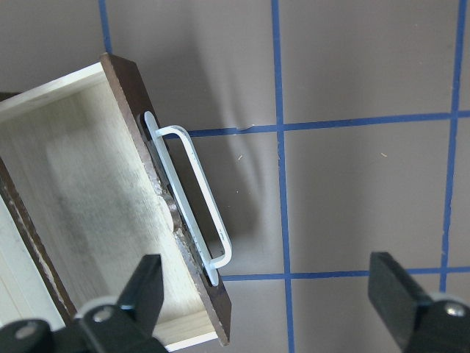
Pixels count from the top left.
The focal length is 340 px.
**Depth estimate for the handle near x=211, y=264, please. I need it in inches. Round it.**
15 in

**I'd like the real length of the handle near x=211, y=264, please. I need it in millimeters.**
163 mm

